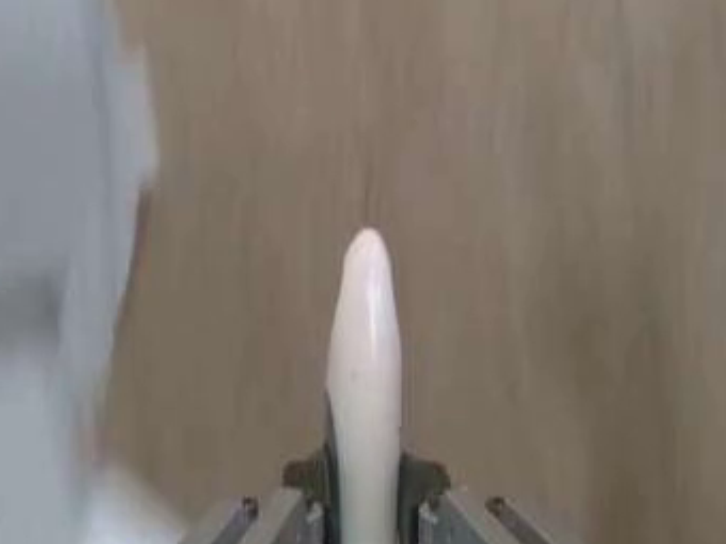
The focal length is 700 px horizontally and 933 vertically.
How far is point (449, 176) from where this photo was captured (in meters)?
0.462

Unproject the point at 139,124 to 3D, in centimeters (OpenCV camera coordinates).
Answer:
(-18.0, -8.8, 53.8)

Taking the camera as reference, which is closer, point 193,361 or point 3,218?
point 3,218

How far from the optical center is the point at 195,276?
0.534 meters

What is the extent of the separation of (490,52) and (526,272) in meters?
0.109

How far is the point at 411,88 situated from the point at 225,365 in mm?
215

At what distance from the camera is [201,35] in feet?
1.689

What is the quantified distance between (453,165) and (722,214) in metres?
0.162

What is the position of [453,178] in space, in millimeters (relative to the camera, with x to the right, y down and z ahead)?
(58, -47, 461)

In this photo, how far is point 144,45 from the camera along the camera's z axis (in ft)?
1.739

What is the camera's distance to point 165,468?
55.8cm

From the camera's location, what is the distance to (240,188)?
515 millimetres

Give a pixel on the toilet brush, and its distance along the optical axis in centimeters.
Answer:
[364,382], 18.0 centimeters

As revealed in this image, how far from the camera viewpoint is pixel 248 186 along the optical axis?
20.17 inches

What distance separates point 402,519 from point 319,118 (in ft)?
1.135

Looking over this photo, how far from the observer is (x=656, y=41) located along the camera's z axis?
0.413 metres

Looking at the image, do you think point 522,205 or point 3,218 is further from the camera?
point 522,205

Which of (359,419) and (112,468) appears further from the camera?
(112,468)
